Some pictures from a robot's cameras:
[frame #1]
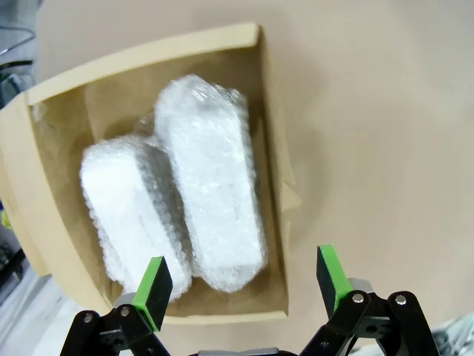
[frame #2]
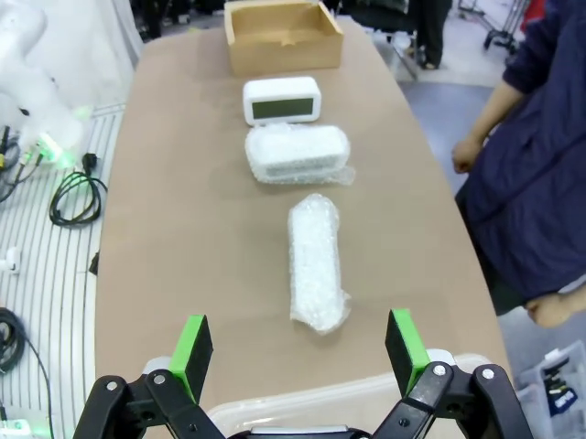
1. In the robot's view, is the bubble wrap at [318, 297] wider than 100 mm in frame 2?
no
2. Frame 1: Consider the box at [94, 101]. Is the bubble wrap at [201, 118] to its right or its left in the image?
right
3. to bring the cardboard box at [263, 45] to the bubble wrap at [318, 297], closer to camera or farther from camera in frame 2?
closer
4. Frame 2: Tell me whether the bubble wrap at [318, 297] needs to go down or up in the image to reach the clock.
up
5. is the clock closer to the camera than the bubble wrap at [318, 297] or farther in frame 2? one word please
farther
